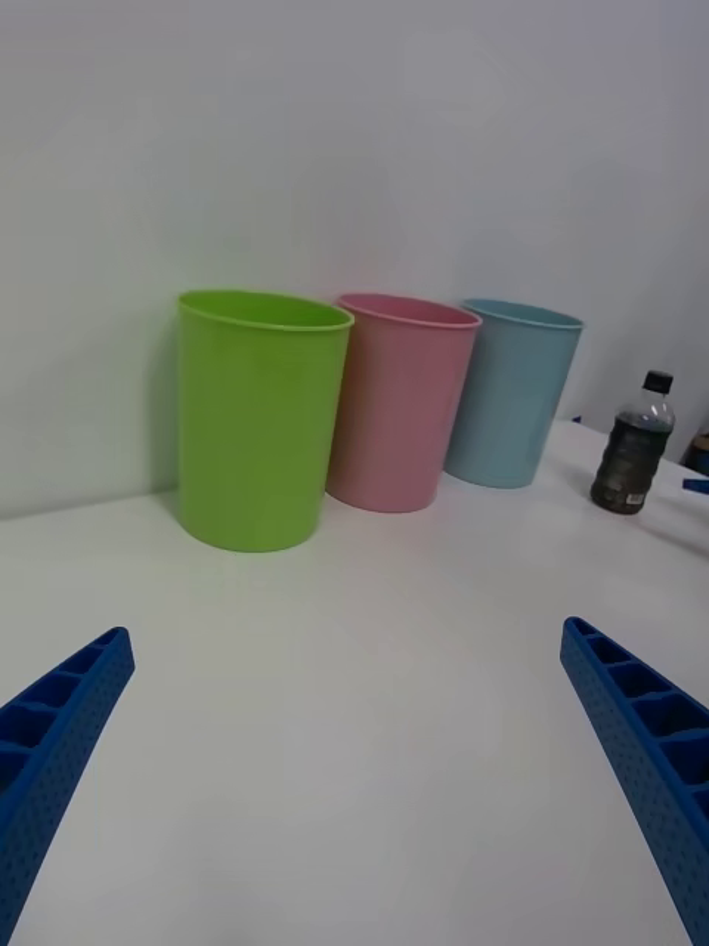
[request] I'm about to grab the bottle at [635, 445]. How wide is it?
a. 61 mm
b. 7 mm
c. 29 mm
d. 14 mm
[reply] a
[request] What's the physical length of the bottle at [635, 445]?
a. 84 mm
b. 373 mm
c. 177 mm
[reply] c
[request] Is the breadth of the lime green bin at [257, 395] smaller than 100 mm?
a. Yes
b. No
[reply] b
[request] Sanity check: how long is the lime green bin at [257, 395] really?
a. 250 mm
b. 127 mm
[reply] a
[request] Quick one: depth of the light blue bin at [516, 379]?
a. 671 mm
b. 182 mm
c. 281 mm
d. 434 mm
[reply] a
